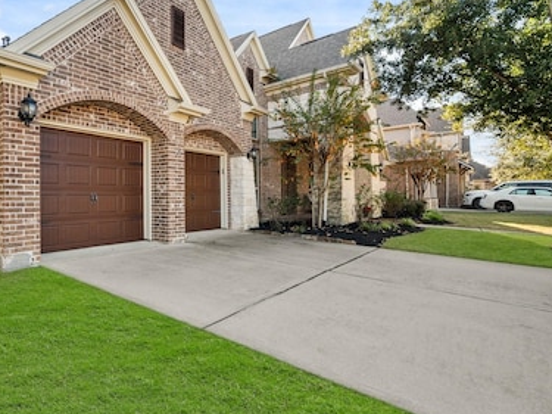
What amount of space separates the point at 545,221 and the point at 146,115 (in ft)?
54.8

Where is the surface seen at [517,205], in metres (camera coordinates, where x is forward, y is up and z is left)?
(21.83, 0.18, -12.43)

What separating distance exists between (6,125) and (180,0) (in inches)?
223

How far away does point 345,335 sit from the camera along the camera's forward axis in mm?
3632

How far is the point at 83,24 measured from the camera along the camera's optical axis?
17.8 ft

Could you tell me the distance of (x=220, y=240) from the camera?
8.34 m

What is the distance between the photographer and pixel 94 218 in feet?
20.7

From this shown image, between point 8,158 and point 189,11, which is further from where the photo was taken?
point 189,11

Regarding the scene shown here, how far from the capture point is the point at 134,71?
21.0 feet

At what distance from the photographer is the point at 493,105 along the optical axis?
8769mm

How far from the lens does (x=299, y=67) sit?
41.9ft

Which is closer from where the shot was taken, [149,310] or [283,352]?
[283,352]

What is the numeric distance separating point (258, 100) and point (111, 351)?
10.8 m

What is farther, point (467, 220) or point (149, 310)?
point (467, 220)

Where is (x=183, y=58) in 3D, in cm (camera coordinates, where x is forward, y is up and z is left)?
(815, 368, 235)

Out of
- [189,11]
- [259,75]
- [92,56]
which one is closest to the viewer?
[92,56]

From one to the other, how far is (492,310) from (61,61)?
7.05m

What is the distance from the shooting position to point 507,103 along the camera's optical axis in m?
8.78

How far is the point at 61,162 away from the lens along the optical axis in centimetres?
559

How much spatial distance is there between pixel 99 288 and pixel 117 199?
298cm

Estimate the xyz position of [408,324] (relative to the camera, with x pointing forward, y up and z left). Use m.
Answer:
(4.05, -1.21, -1.29)

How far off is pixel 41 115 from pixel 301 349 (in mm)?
5204

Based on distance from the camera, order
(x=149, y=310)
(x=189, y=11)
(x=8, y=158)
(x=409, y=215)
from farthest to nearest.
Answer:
(x=409, y=215), (x=189, y=11), (x=8, y=158), (x=149, y=310)
